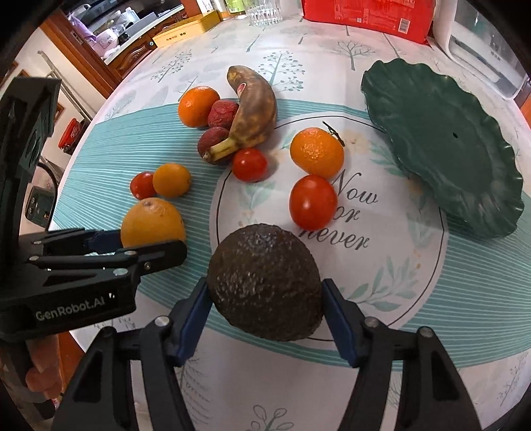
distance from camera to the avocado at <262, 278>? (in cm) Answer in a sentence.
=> The avocado at <262, 278> sits 9.1 centimetres from the camera.
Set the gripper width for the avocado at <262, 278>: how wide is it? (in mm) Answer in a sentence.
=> For the avocado at <262, 278>, the width is 59 millimetres.
